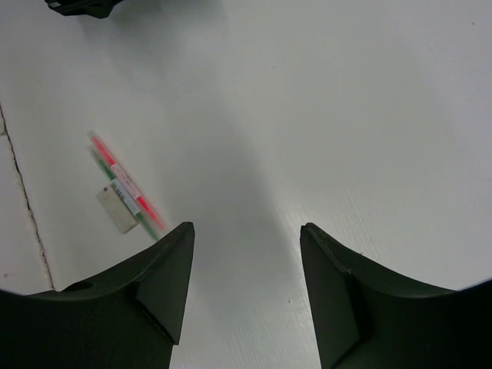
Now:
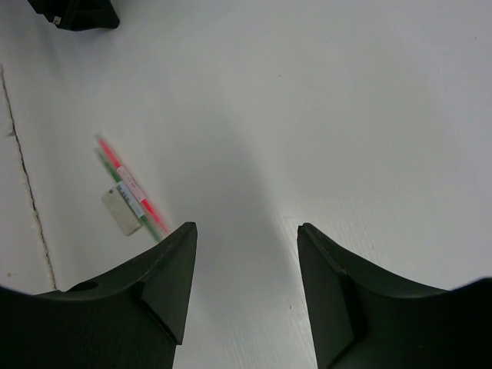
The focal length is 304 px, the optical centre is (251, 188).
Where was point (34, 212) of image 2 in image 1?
[29, 212]
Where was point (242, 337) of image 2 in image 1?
[242, 332]
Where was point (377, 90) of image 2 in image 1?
[373, 80]
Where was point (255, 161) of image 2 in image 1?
[251, 154]
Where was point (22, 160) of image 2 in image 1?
[15, 159]
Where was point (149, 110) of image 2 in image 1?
[142, 105]
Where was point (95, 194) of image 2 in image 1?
[90, 192]
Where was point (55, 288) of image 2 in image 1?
[52, 288]
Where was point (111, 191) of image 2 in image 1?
[105, 189]
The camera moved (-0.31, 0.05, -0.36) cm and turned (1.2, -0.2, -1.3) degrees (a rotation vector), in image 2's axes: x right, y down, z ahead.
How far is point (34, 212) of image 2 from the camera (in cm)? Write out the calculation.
In image 1: (29, 212)
Lens distortion: small
With the camera's turn undone = (29, 212) rotated by (-1.2, 0.2, 1.3) degrees = (30, 213)
Shift in x = 30 - 34 = -4 px, too small to triangulate
Depth by eye ≈ 34.5 cm
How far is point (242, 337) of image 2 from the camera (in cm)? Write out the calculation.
In image 1: (242, 332)
Lens distortion: small
With the camera's turn undone = (242, 332) rotated by (-1.2, 0.2, 1.3) degrees = (240, 340)
Shift in y = 340 - 337 = 3 px, too small to triangulate
Depth by eye ≈ 31.4 cm
